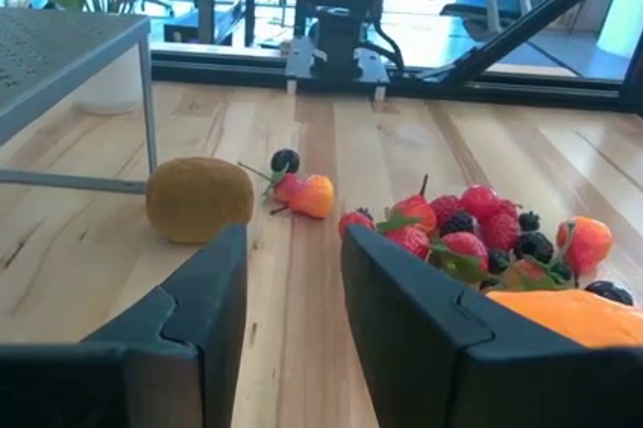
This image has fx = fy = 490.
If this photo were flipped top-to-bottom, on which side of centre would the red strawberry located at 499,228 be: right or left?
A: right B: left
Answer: A
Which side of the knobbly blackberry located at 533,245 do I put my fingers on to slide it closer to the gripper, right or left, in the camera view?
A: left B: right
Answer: B
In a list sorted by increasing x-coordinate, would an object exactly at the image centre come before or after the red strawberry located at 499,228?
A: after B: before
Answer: B
